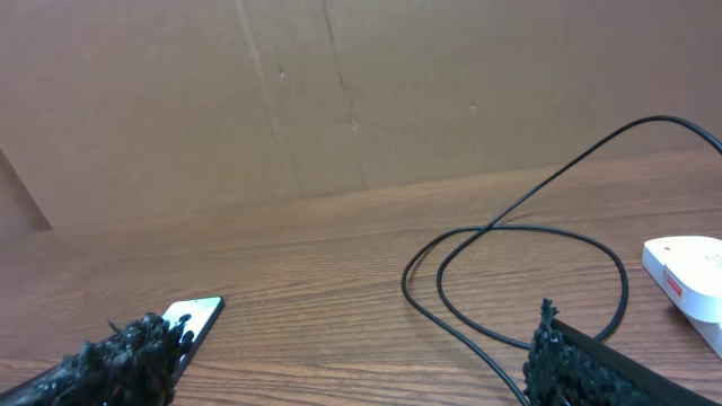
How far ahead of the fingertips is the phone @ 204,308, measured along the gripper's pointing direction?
approx. 266 mm

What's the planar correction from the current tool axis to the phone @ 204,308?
left 182 mm and down 222 mm

